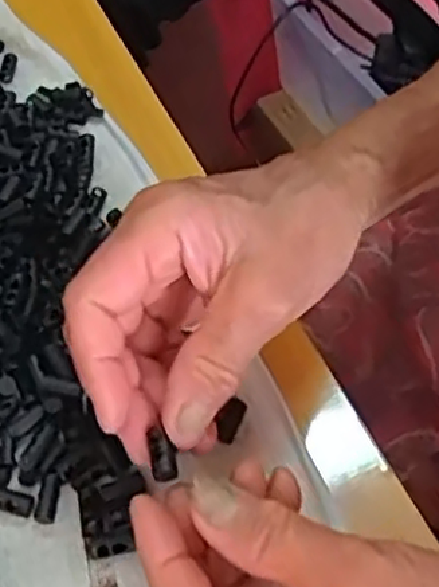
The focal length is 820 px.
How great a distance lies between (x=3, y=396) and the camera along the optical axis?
14.44 inches

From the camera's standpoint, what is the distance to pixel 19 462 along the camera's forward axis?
35.3 centimetres

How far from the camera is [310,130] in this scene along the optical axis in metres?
0.870

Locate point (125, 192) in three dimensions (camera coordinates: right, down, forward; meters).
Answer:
(-0.051, -0.055, 0.441)

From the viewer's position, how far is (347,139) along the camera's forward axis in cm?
33.7

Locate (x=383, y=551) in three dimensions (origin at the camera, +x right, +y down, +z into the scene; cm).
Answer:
(4.9, 7.8, 26.7)

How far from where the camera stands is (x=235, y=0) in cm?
85.6

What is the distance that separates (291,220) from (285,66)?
579 millimetres

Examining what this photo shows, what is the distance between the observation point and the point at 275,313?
29.4 cm

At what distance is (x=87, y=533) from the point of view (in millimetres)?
337

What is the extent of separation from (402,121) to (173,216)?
0.122 m

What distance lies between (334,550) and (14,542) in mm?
139

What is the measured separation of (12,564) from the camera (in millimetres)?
335

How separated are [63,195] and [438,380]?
0.213 m

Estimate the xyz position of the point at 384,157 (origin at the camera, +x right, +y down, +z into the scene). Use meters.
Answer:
(0.066, -0.055, 0.332)

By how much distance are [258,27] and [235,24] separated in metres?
0.029

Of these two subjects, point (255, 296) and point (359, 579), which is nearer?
point (359, 579)

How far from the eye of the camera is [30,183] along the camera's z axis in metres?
0.425

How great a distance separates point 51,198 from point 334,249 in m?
0.180
